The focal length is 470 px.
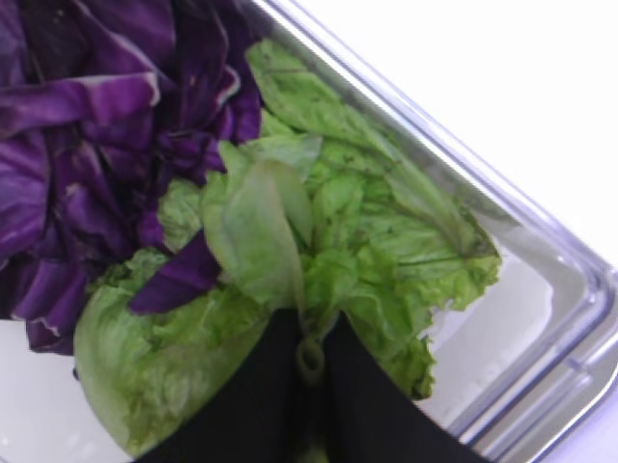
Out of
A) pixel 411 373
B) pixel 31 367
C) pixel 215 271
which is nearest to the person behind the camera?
pixel 411 373

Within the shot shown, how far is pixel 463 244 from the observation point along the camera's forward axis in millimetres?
131

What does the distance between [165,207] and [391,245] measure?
2.53 inches

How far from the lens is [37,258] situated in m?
0.14

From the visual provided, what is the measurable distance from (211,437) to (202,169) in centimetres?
7.9

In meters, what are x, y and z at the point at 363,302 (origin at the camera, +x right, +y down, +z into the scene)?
(0.013, 0.021, 0.116)

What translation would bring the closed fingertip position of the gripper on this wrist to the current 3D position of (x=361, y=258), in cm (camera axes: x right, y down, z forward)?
(1.3, -2.2, 0.4)

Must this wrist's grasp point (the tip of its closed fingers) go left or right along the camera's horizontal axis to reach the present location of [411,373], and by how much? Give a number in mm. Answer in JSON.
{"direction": "right", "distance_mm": 24}

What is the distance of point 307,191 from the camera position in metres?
0.12

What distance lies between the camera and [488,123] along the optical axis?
0.470ft

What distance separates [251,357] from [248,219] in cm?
3.7

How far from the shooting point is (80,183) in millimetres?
132

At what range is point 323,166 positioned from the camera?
0.12m

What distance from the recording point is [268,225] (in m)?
0.12

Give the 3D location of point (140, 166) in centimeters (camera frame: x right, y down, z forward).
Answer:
(-4.9, -1.5, 13.6)

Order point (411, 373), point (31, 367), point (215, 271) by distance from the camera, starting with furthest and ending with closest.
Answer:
1. point (31, 367)
2. point (215, 271)
3. point (411, 373)

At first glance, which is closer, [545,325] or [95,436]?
[545,325]

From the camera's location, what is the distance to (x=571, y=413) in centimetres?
13.5

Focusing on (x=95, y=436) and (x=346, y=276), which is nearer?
(x=346, y=276)

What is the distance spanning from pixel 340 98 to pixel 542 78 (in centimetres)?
6.4

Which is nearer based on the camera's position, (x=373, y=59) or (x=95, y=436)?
(x=373, y=59)

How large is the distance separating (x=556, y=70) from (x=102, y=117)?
5.02 inches

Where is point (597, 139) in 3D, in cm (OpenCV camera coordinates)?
(8.5, -2.3, 14.2)

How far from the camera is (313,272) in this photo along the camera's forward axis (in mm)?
117

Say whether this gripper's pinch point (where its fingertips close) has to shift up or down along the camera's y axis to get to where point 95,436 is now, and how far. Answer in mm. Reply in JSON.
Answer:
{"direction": "down", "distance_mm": 46}

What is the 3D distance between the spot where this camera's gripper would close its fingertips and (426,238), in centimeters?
4.4

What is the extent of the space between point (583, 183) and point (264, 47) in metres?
0.10
